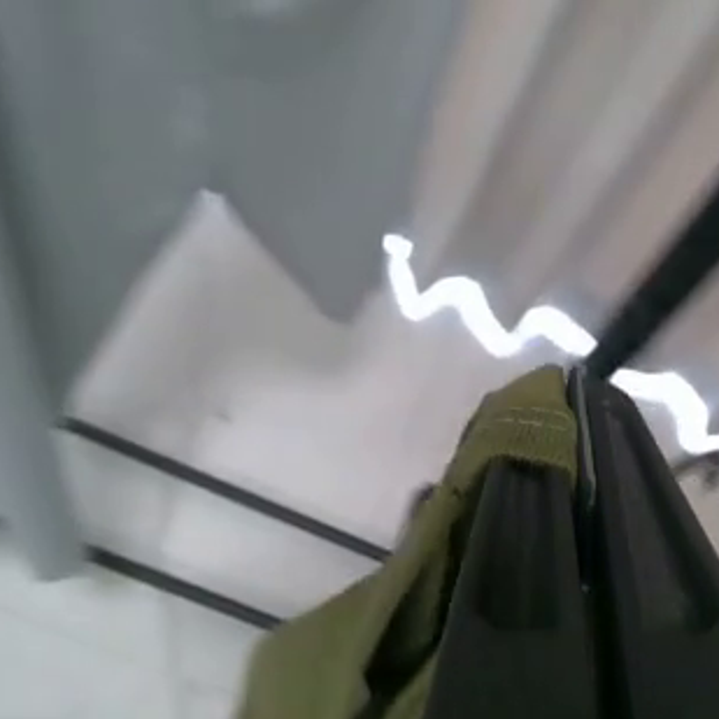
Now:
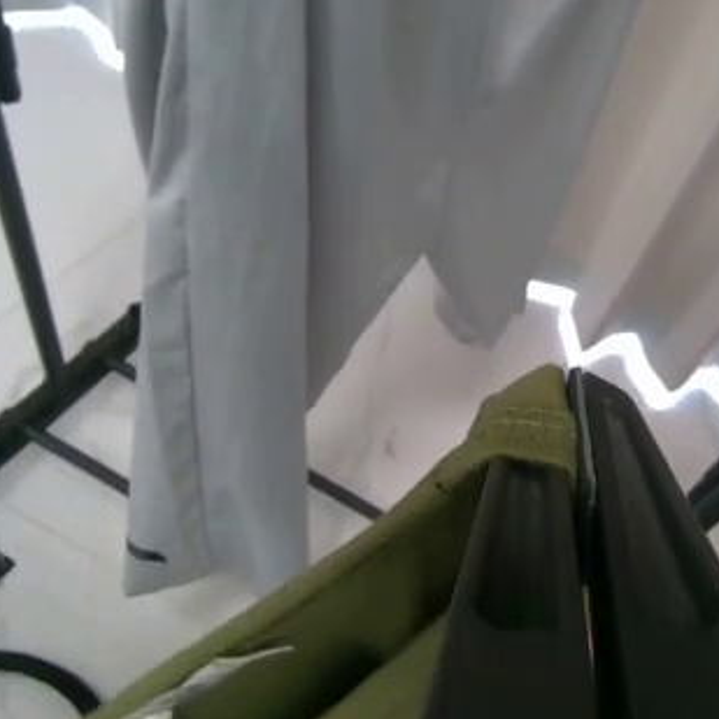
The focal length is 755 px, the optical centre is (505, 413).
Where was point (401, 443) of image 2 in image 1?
[238, 407]
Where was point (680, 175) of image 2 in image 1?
[502, 114]
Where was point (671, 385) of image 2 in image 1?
[508, 327]
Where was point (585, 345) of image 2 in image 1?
[420, 294]
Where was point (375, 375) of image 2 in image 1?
[201, 337]
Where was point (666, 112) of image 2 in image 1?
[483, 49]
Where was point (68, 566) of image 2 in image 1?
out of view
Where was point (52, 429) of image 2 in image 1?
out of view
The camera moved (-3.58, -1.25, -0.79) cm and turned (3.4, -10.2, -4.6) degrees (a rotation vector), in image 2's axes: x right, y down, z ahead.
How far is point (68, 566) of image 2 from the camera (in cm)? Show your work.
In image 1: out of view, so can't triangulate
Estimated depth ≈ 88.9 cm
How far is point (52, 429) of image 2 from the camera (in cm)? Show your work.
In image 1: out of view, so can't triangulate
Estimated depth ≈ 97.7 cm
